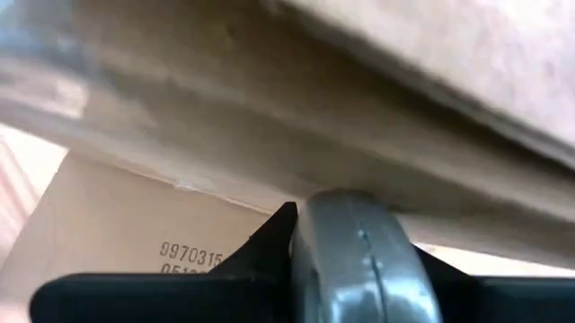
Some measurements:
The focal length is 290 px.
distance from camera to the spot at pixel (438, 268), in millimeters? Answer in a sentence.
The depth of the spot at pixel (438, 268) is 60 millimeters.
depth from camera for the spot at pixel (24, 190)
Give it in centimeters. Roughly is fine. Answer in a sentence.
The spot at pixel (24, 190) has a depth from the camera of 26 centimeters.
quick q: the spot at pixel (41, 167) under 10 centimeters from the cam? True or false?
false
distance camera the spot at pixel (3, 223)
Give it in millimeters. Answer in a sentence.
Along the camera's viewing axis, the spot at pixel (3, 223) is 247 millimeters out.
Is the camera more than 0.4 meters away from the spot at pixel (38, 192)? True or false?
false
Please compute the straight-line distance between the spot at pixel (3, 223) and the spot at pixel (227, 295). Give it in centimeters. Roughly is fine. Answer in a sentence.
The straight-line distance between the spot at pixel (3, 223) and the spot at pixel (227, 295) is 32 centimeters.
